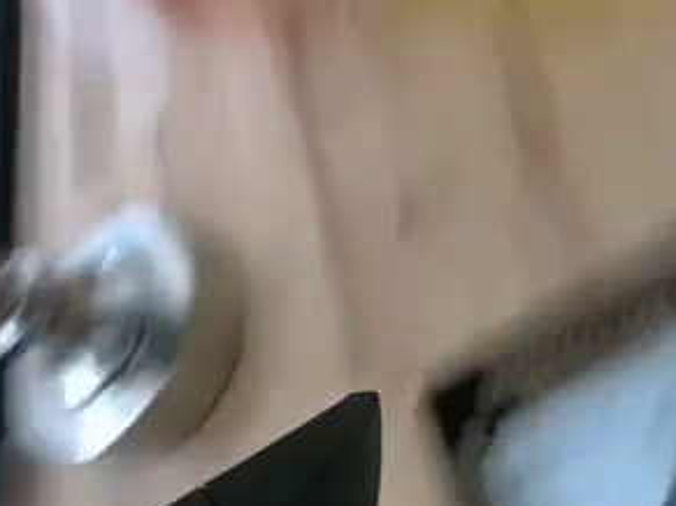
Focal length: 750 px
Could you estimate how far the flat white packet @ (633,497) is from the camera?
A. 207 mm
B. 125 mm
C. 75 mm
A

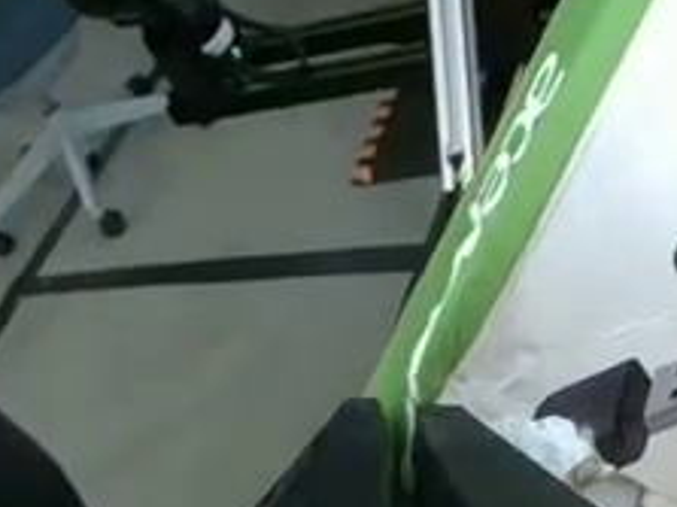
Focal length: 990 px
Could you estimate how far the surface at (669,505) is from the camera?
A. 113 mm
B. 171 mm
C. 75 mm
A

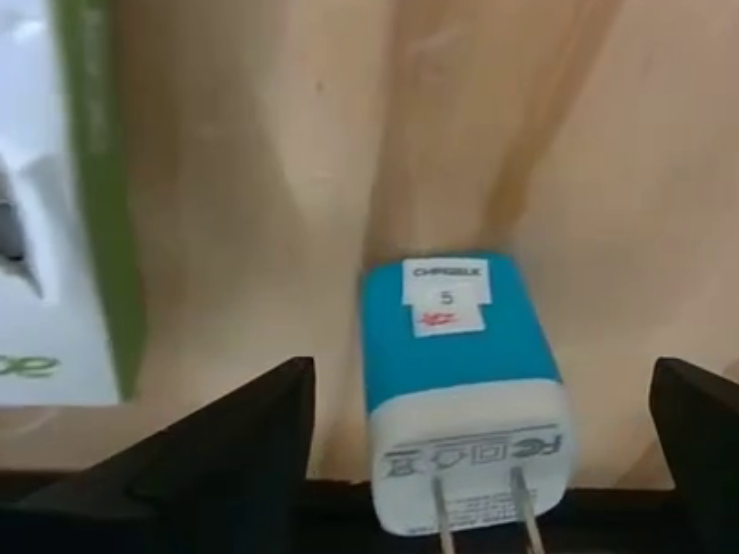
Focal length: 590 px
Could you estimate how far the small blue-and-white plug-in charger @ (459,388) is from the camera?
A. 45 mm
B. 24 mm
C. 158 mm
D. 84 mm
D

